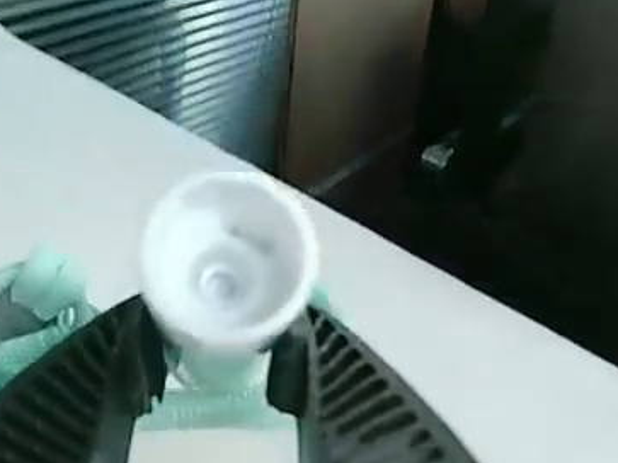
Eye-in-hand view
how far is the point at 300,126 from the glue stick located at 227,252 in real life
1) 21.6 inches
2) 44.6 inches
2
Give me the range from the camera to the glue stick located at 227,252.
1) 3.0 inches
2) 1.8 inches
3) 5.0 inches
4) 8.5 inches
3
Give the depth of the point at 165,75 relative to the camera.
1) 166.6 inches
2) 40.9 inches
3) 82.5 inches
2
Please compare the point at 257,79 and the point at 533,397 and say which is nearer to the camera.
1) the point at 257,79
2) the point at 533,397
2
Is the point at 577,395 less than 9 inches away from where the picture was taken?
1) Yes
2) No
2
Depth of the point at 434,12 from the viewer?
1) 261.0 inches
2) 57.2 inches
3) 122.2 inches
2
